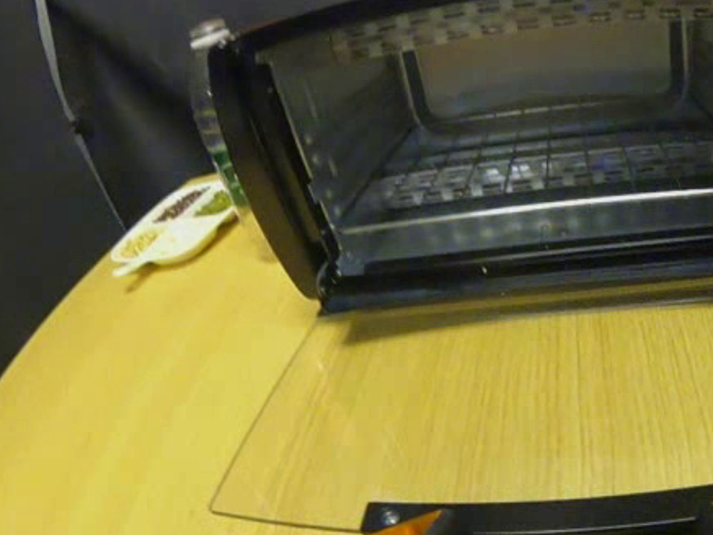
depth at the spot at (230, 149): 26 cm
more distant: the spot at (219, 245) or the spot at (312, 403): the spot at (219, 245)
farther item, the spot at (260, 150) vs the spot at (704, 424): the spot at (260, 150)
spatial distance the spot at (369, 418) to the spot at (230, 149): 17 cm
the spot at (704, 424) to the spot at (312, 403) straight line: 19 cm
